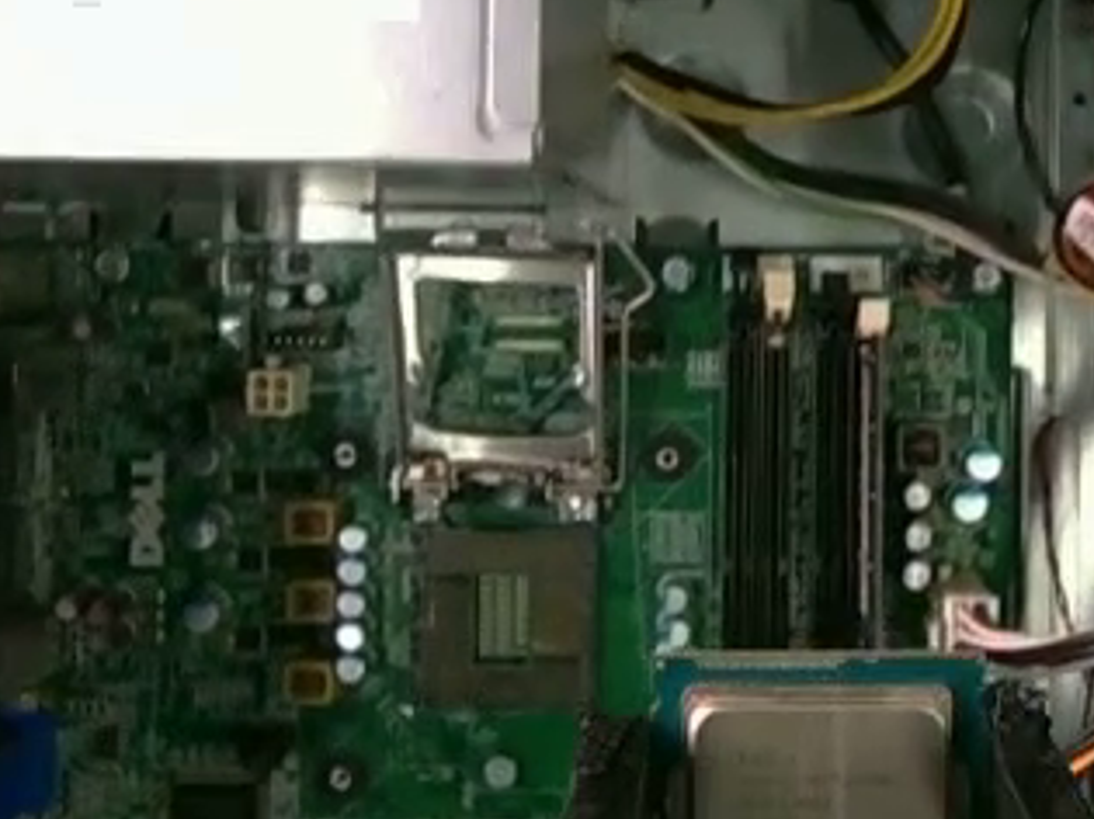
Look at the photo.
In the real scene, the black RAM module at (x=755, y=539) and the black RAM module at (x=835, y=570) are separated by 2.0 centimeters, point to point.
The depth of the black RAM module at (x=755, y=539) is 31.6 centimeters.
